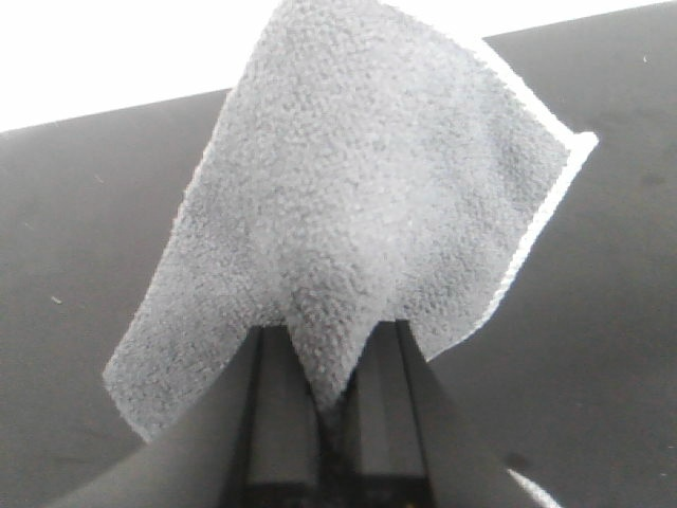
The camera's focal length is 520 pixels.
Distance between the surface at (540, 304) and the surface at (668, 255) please 13.7cm
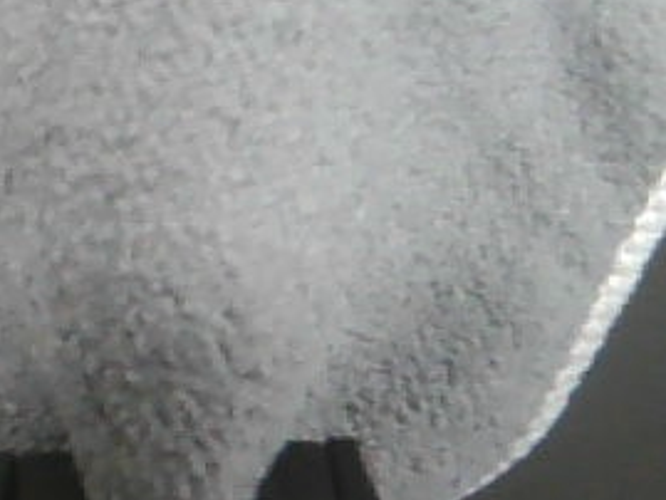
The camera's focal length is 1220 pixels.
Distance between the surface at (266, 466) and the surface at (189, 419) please 0.8cm
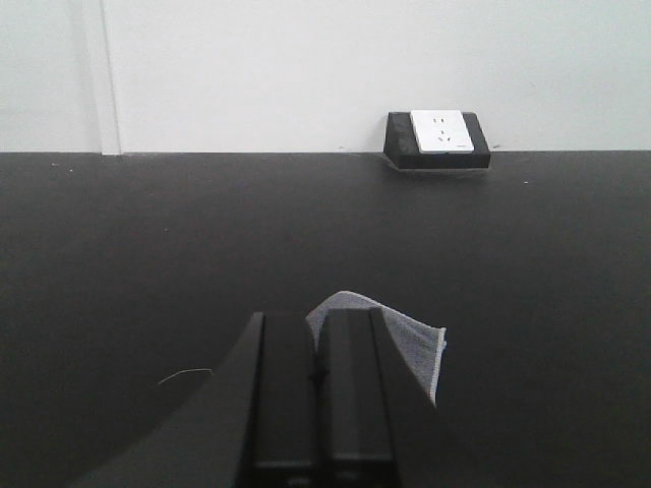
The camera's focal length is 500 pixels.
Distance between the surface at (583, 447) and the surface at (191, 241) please 38.3cm
